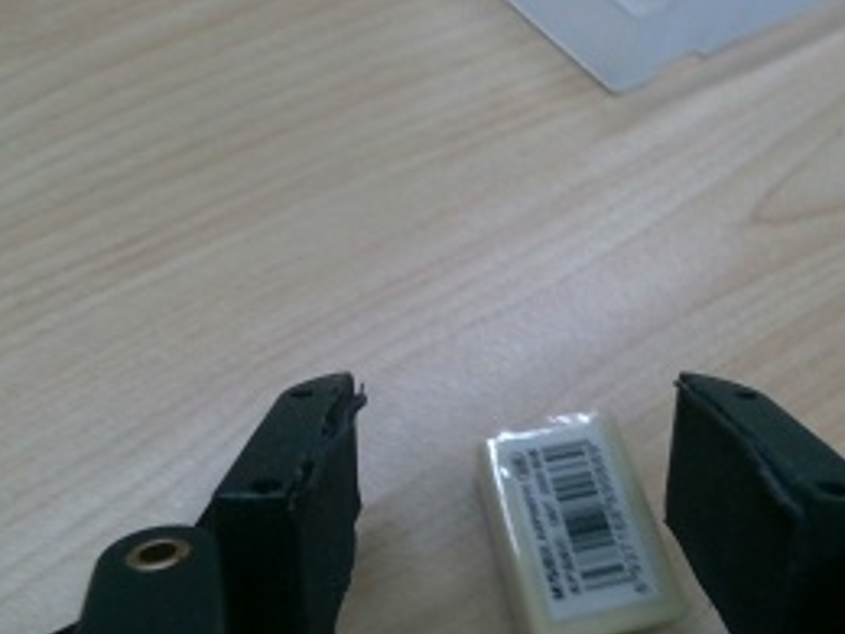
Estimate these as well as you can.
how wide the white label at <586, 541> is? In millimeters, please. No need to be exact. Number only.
16
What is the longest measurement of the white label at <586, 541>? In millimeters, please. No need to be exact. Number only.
28
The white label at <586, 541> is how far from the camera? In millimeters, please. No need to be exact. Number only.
104
